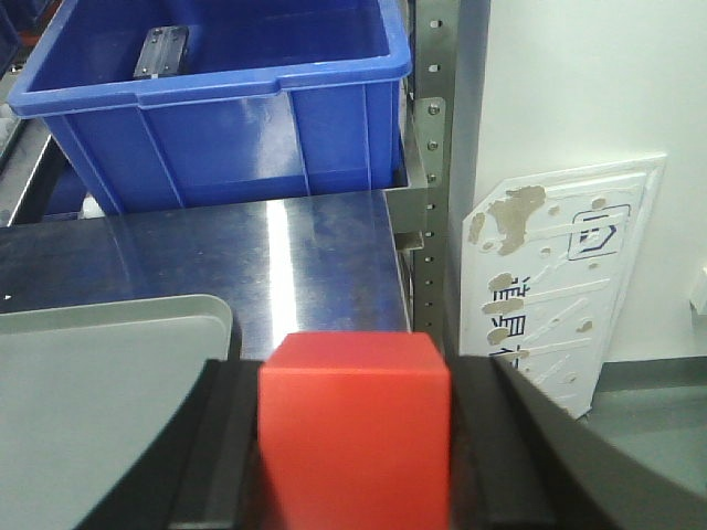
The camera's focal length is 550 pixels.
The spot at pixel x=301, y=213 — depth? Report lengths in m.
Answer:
0.548 m from the camera.
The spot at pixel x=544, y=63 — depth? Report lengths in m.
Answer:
0.735 m from the camera.
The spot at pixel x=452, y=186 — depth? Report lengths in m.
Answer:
0.920 m from the camera.
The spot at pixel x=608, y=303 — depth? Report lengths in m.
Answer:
1.012 m from the camera.
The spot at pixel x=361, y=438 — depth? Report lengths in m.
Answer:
0.092 m from the camera.
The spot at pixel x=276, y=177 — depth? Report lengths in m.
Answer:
0.563 m from the camera.
